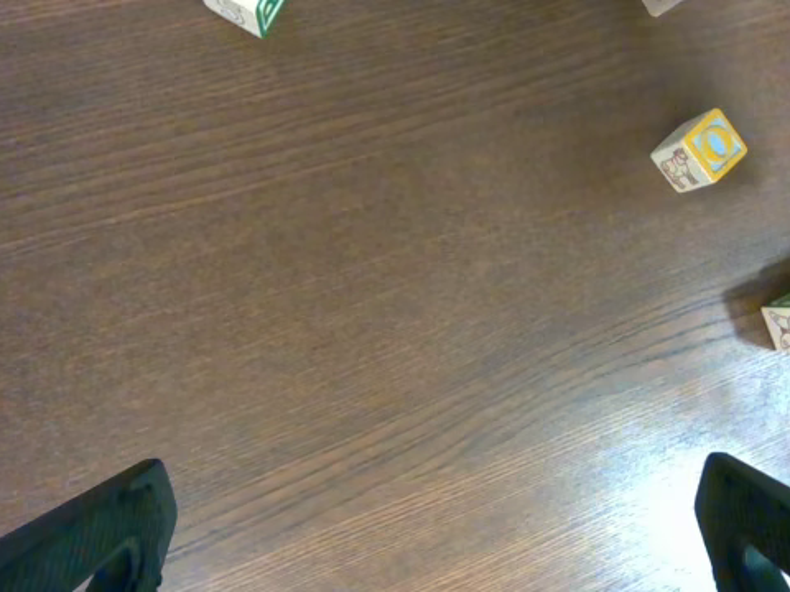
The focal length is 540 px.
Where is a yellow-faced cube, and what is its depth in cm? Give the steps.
Pixel: (698, 153)
Endpoints: (681, 127), (720, 179)
Size in pixels = sqrt((720 - 681)^2 + (179 - 127)^2) = 65 px
Physical size ≈ 3.5 cm
Distance from the camera = focal length * physical size / size in pixels = 540 * 3.5 / 65 = 29.1 cm
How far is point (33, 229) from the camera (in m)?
0.252
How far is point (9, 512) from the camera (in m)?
0.247
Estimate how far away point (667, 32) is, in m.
0.318
